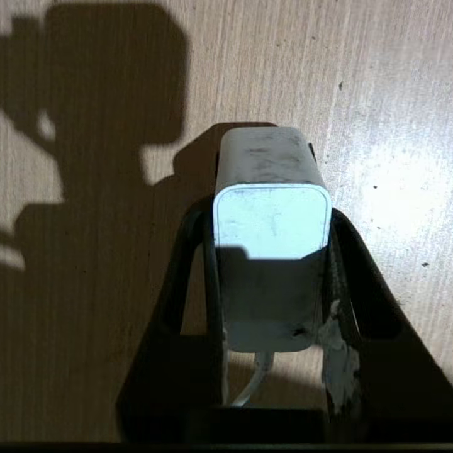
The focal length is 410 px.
the white adapter at <273, 199> width across: 2.9 cm.
the white adapter at <273, 199> major axis length: 6.9 cm.
the white adapter at <273, 199> observed depth: 10.3 cm.
